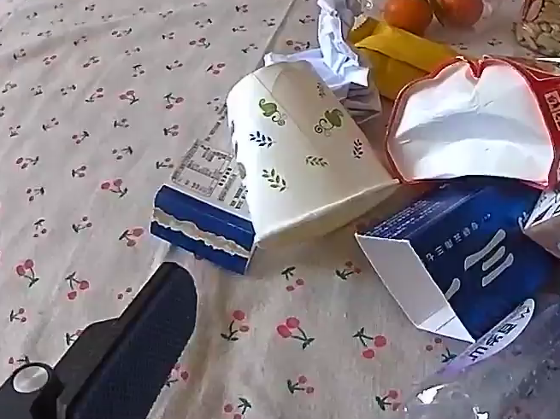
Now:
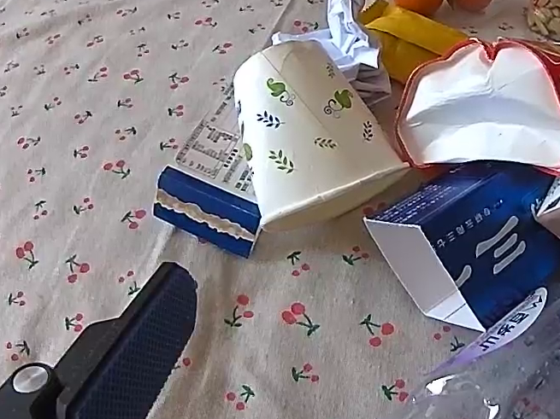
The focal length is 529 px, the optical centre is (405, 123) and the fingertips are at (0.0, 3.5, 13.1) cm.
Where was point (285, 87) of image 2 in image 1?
[277, 107]
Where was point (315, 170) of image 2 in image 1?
[307, 187]
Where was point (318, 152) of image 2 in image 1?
[309, 170]
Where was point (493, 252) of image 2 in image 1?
[481, 265]
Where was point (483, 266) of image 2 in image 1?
[471, 279]
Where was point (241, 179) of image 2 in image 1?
[235, 197]
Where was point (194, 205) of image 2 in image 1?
[190, 222]
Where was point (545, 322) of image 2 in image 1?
[533, 332]
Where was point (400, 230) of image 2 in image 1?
[390, 245]
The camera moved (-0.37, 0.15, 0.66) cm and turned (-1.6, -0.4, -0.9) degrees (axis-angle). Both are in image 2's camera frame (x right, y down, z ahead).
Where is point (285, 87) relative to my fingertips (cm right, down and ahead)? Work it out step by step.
Same point in image 1: (277, 107)
Lens distortion: small
Without the rotation = (277, 107) rotated by (1.6, 0.4, 0.9) degrees = (281, 90)
Parallax in x = 281 − 285 = -4 px, too small to triangulate
Depth by eye ≈ 24.7 cm
Right of the camera = (x − centre x) × depth ÷ focal length = (285 − 405) × 24.7 ÷ 529 = -5.6 cm
Down from the camera = (y − centre y) × depth ÷ focal length = (87 − 123) × 24.7 ÷ 529 = -1.7 cm
Offset = (right, down, depth) − fingertips = (-5.6, -1.7, 24.7) − (0.0, 3.5, 13.1) = (-5.6, -5.2, 11.6) cm
Is that point where the fingertips would close? no
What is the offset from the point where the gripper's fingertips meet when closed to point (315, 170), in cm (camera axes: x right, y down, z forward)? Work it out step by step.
Same point in image 1: (307, 187)
Lens distortion: small
Without the rotation = (307, 187) rotated by (1.6, 0.4, 0.9) degrees = (310, 170)
Parallax in x = 310 − 315 = -5 px, too small to triangulate
Depth by eye ≈ 23.3 cm
Right of the camera = (x − centre x) × depth ÷ focal length = (315 − 405) × 23.3 ÷ 529 = -4.0 cm
Down from the camera = (y − centre y) × depth ÷ focal length = (170 − 123) × 23.3 ÷ 529 = 2.1 cm
Offset = (right, down, depth) − fingertips = (-4.0, 2.1, 23.3) − (0.0, 3.5, 13.1) = (-4.0, -1.4, 10.2) cm
Is that point where the fingertips would close? no
